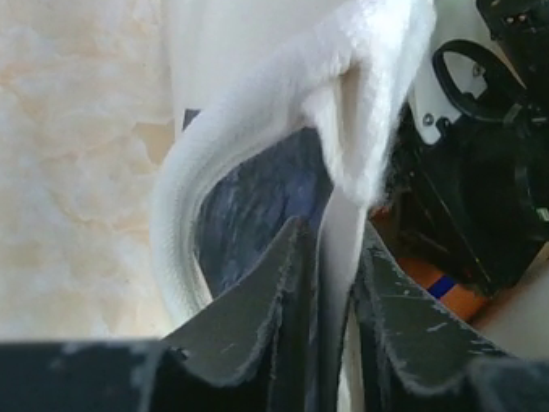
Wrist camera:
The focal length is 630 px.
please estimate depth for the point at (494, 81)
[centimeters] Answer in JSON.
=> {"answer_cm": 27.8}
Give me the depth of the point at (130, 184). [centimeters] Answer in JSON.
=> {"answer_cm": 36.4}
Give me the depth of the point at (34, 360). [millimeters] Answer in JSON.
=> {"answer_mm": 36}
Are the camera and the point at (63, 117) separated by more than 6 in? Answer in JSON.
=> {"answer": true}
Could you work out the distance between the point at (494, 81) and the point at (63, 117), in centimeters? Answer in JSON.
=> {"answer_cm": 22.9}
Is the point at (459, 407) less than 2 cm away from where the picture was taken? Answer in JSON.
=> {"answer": false}
